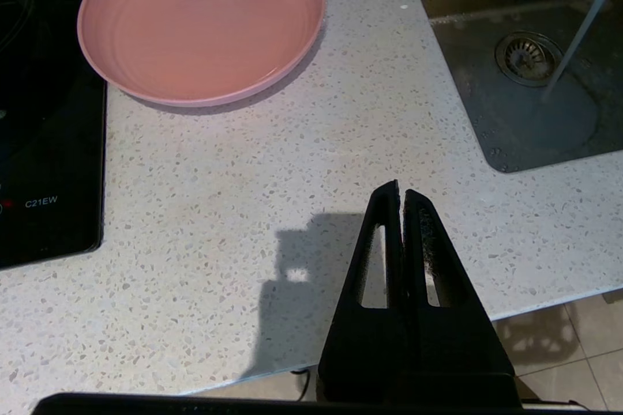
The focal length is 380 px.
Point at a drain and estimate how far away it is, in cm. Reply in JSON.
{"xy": [524, 52], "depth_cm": 64.2}
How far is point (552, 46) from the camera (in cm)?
64.5
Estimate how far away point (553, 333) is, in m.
1.015
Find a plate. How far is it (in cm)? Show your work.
Pixel: (198, 48)
Endpoints: (83, 53), (306, 53)
Apparent size = 306 - 83 = 223 px
True size ~ 17.8 cm
Distance from the camera = focal length * true size / apparent size = 380 * 17.8 / 223 = 30.3 cm
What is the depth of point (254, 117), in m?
0.313
